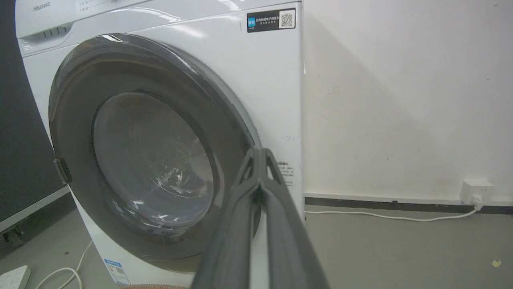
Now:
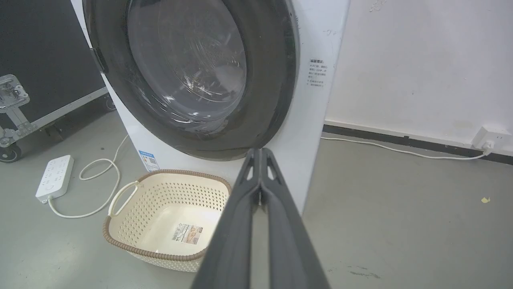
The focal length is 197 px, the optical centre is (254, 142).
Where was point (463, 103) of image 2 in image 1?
[437, 162]
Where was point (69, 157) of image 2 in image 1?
[25, 268]
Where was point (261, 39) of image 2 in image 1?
[222, 150]
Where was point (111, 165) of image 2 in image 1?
[73, 276]
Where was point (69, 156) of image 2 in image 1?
[25, 267]
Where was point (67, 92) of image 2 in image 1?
[36, 191]
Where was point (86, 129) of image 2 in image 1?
[52, 228]
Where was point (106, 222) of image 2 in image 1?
out of view
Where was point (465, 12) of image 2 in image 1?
[412, 86]
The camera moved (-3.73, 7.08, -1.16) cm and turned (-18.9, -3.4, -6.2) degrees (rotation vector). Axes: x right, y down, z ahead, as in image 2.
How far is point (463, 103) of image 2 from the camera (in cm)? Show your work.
In image 1: (437, 162)
Lens distortion: too large to triangulate
Depth: about 72.6 cm
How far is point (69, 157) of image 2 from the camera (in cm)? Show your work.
In image 1: (25, 268)
Lens distortion: too large to triangulate
Depth: about 86.6 cm
